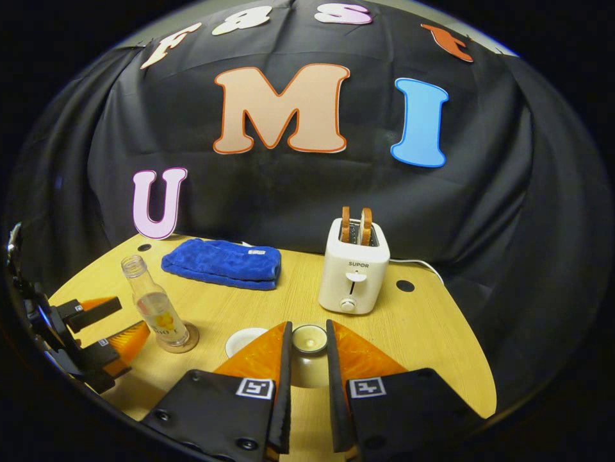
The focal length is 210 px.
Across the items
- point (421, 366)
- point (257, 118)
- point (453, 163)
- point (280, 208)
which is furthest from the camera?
point (280, 208)

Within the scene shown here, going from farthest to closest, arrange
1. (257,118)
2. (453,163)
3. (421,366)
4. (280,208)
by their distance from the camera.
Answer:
(280,208) → (257,118) → (453,163) → (421,366)

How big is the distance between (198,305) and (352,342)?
1.365ft

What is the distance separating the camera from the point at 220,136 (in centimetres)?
56.3

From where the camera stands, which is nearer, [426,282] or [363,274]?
[363,274]

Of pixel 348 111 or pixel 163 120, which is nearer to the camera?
pixel 348 111

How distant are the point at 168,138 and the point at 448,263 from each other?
1136 millimetres

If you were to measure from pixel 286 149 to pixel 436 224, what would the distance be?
0.507 m

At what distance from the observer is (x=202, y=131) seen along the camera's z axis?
22.25 inches

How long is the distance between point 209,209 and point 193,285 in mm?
350

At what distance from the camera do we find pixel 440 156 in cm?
45.3

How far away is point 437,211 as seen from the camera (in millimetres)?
511

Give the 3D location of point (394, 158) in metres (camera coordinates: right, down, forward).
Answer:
(0.238, -0.230, 0.503)

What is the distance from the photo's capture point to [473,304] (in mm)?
562

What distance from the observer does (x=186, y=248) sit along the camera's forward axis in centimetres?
55.2

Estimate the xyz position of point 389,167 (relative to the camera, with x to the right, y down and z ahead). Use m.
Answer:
(0.226, -0.201, 0.519)

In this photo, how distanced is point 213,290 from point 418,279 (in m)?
0.573

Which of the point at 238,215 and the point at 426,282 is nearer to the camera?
the point at 426,282

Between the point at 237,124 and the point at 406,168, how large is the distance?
0.521m

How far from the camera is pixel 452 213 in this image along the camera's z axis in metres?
0.497

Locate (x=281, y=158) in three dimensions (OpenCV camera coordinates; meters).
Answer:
(-0.077, -0.243, 0.576)

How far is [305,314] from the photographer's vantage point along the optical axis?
0.411m

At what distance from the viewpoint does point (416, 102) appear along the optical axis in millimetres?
409
